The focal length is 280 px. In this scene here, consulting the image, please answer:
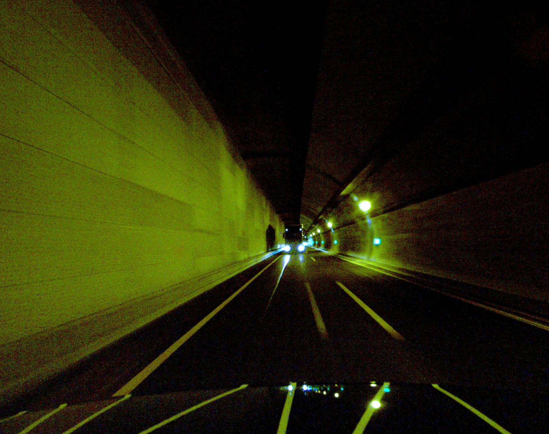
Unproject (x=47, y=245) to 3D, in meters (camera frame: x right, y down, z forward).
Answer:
(-3.51, 0.47, 4.55)

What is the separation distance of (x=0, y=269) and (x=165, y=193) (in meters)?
5.12

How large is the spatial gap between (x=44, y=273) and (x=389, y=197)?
13889 millimetres

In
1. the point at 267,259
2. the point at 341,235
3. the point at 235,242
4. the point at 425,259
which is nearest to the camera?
the point at 425,259

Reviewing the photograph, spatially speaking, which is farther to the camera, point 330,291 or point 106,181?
point 330,291

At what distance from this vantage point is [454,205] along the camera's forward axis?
8992 mm

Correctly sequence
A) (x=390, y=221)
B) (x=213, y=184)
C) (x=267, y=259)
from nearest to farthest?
(x=213, y=184), (x=390, y=221), (x=267, y=259)

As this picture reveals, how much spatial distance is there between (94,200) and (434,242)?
1113cm

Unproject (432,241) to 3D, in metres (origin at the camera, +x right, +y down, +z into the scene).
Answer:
(6.48, 1.01, 10.68)

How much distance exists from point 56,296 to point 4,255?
3.34 ft

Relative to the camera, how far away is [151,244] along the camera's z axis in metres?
7.59

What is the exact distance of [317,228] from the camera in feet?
207

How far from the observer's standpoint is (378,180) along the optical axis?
14158 millimetres

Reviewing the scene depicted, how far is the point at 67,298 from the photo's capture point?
4.75 meters

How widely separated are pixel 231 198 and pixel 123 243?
1116cm

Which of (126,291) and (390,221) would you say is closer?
(126,291)

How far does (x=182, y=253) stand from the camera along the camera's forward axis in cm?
952

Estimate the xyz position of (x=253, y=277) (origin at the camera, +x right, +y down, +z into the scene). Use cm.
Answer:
(-97, 295, 1325)

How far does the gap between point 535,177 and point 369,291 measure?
498 centimetres

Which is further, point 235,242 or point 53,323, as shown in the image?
point 235,242

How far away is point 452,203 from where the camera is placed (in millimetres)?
9101

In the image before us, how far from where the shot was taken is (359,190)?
58.3 feet

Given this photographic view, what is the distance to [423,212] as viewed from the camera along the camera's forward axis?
1124 centimetres
